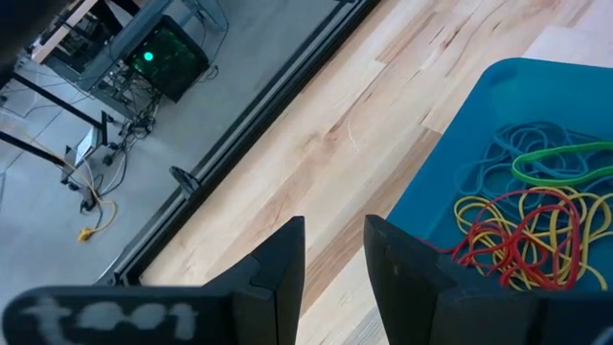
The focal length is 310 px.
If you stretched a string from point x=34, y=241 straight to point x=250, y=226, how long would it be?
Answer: Straight line: 326.0 cm.
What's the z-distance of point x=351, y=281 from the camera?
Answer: Roughly 27.8 cm from the viewpoint.
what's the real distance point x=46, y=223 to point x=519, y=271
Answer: approx 351.1 cm
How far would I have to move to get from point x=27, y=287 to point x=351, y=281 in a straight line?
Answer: Around 310.5 cm, point to point.
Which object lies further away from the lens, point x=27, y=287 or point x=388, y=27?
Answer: Looks like point x=27, y=287.
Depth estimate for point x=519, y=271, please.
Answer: I'd estimate 21.1 cm.
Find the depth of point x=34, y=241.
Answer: It's about 264.1 cm away.
